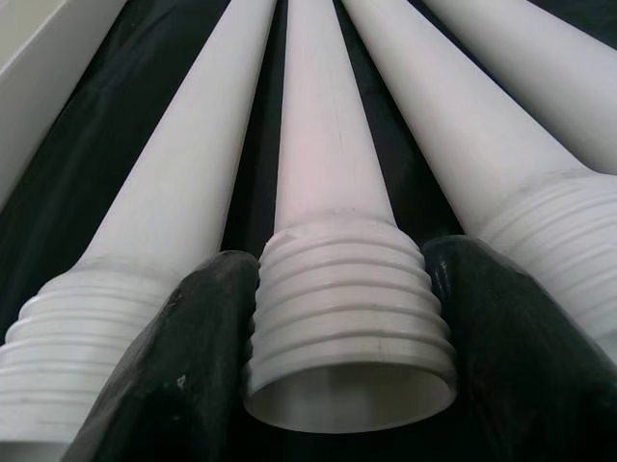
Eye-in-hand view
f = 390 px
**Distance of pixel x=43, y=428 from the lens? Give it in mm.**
approximately 66 mm

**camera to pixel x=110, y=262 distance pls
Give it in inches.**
approximately 3.6 in

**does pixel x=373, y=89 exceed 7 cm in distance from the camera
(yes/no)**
yes

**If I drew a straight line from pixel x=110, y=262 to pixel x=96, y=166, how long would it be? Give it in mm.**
approximately 86 mm

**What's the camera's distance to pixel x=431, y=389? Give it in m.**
approximately 0.078 m

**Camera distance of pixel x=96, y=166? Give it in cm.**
approximately 16.0 cm

